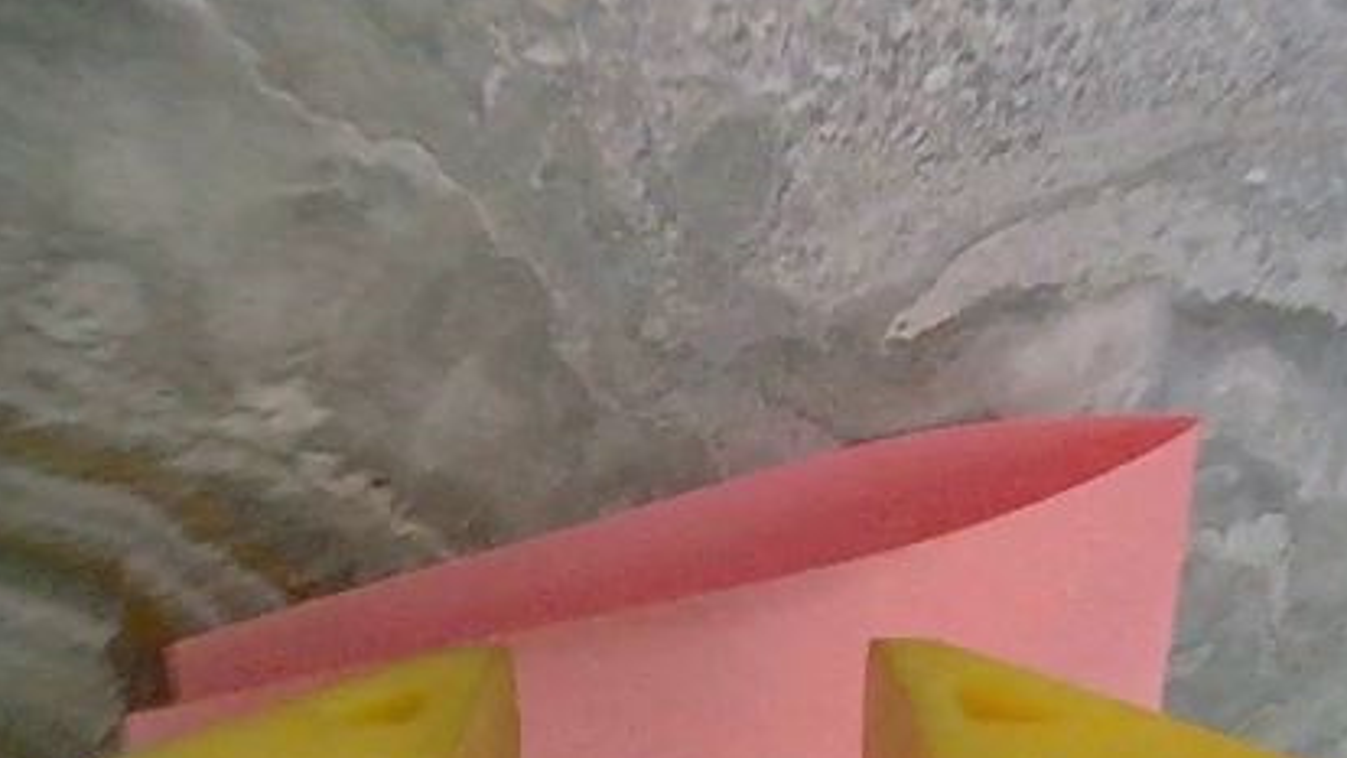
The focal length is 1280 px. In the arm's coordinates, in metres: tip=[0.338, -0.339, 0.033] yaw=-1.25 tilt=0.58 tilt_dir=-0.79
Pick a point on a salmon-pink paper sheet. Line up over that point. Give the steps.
Salmon-pink paper sheet: at (691, 636)
Where the gripper would land: (576, 609)
Error right in the picture ≈ 0.012 m
Error up in the picture ≈ -0.006 m
Picture right, in the arm's axes = (cos(yaw), sin(yaw)) = (cos(-1.25), sin(-1.25)) = (0.315, -0.949)
Picture up, in the arm's axes = (-sin(yaw), cos(yaw)) = (0.949, 0.315)
Move = error right × picture right + error up × picture up = 0.012 × (0.315, -0.949) + (-0.006) × (0.949, 0.315) = (-0.002, -0.013) m
Target = tip + move = (0.338, -0.339) + (-0.002, -0.013) = (0.336, -0.352) m
Length of the move = √((-0.002)² + (-0.013)²) = 0.013 m
Already lined up (within 0.02 m)? 0.013 < 0.02, so yes
